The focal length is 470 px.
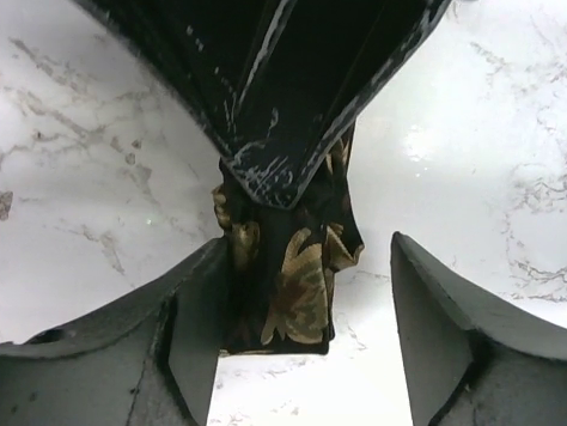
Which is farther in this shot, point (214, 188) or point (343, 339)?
point (343, 339)

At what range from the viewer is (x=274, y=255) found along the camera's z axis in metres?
0.14

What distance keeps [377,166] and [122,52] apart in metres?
0.09

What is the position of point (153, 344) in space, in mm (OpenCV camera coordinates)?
(-22, 22, 83)

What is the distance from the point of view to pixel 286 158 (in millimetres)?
119

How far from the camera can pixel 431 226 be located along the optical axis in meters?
0.17

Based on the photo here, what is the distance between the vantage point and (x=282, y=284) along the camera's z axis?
0.459ft

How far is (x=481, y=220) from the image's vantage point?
170mm

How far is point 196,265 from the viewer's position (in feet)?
0.39

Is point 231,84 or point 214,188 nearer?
point 231,84

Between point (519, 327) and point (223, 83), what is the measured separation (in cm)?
7.6

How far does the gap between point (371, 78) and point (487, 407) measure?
0.06 meters

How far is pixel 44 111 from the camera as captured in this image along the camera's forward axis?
151 mm

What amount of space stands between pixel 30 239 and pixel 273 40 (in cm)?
11.9

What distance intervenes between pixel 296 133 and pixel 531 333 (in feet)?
0.21

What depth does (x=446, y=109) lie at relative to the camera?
0.15m

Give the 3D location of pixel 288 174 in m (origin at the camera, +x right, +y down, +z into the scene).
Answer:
(0.002, -0.010, 0.123)

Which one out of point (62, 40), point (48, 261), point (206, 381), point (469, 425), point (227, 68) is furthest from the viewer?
point (48, 261)

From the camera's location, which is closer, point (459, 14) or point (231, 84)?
point (231, 84)

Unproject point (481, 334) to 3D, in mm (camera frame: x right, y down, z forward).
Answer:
(32, 19, 74)

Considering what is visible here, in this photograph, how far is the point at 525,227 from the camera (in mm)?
171

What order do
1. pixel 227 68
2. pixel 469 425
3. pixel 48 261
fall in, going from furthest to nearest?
1. pixel 48 261
2. pixel 227 68
3. pixel 469 425
